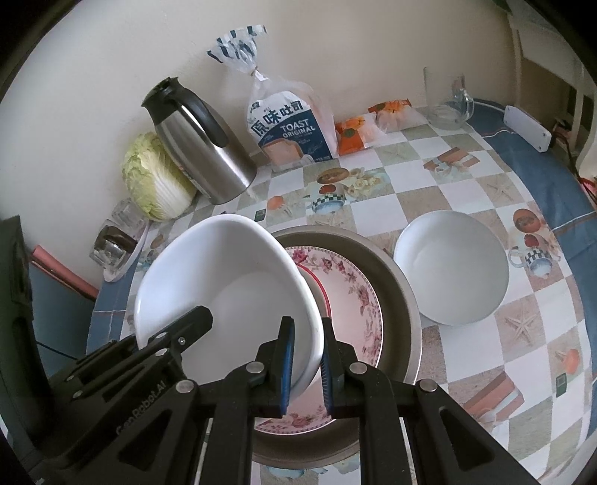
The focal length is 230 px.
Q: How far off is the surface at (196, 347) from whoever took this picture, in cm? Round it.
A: Approximately 15 centimeters.
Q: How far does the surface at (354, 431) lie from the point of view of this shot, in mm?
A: Approximately 132 millimeters.
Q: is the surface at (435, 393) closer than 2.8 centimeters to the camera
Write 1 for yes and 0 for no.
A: 0
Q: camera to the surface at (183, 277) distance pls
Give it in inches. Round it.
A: Approximately 5 inches.
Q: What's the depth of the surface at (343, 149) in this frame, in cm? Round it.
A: Approximately 36 centimeters.
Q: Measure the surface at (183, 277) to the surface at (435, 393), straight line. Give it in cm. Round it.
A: Approximately 15 centimeters.
